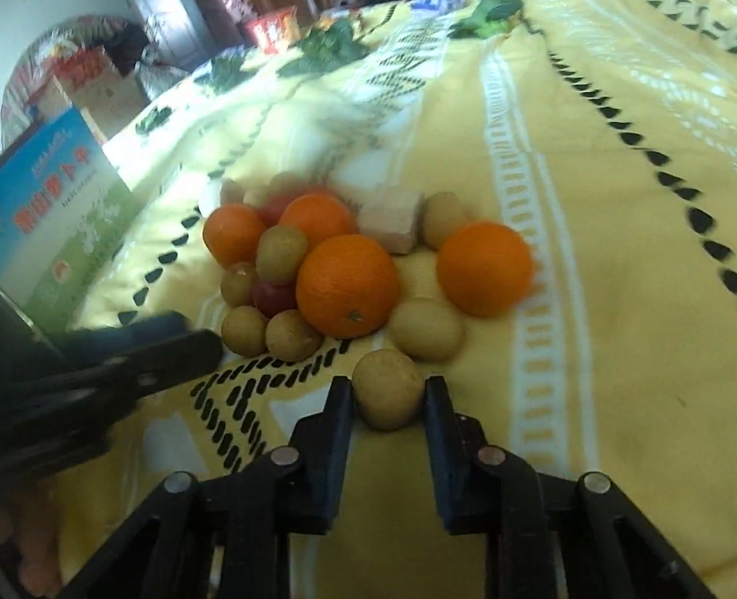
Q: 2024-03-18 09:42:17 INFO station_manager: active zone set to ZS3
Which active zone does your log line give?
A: The active zone is ZS3.
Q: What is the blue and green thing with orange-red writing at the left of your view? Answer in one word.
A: Box
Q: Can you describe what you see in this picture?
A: A black gripper holds a small round brown fruit in front of a pile of other fruit on a yellow patterned cloth, with a box on the left and some green leafy things further back.
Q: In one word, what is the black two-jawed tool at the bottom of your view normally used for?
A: Gripping
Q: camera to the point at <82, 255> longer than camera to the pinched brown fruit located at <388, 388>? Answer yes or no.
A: Yes.
